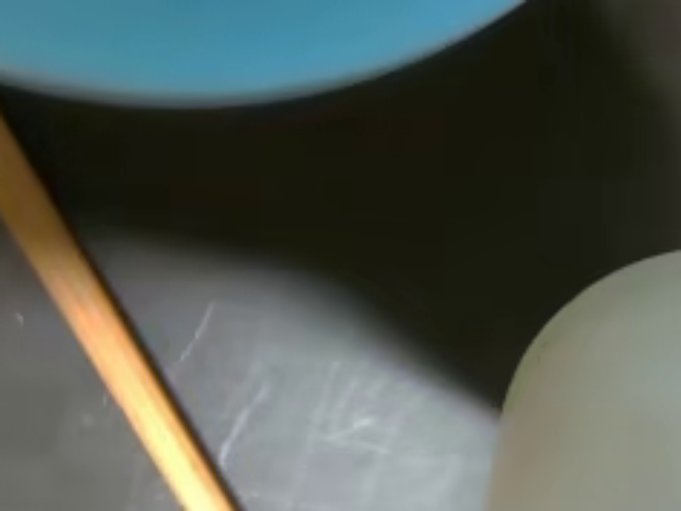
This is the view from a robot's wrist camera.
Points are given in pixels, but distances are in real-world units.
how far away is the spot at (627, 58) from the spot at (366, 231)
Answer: 4.9 cm.
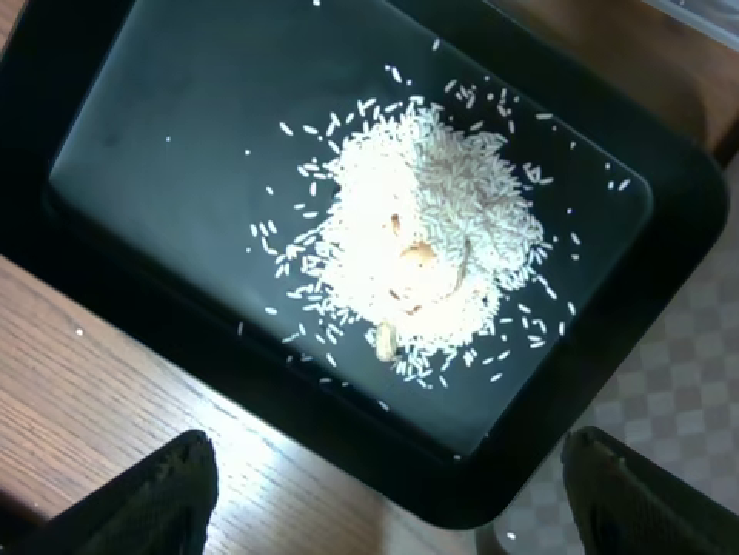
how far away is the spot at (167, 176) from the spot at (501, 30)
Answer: 16.1 cm.
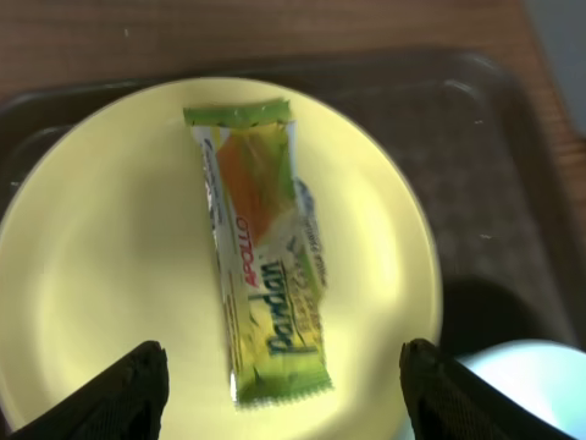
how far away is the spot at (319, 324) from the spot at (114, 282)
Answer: 9.2 cm.
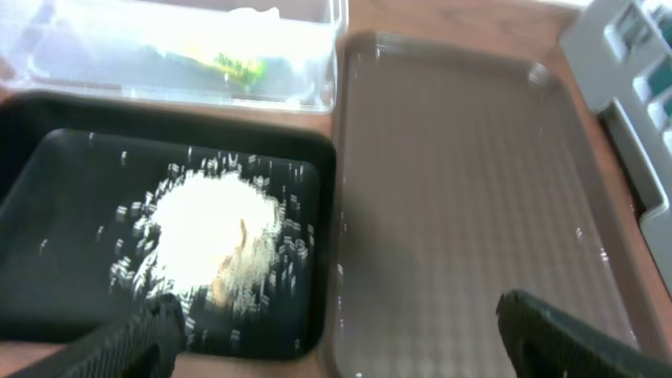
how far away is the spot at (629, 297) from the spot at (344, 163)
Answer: 29.5 cm.
